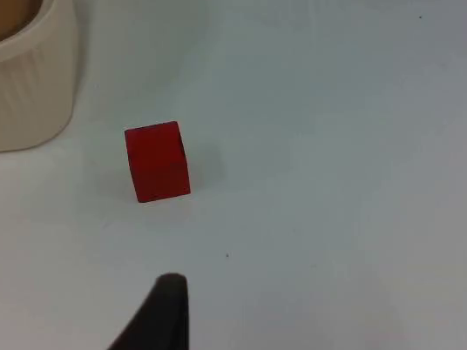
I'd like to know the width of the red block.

Approximately 0.049 m.

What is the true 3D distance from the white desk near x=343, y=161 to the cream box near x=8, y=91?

Approximately 0.313 m.

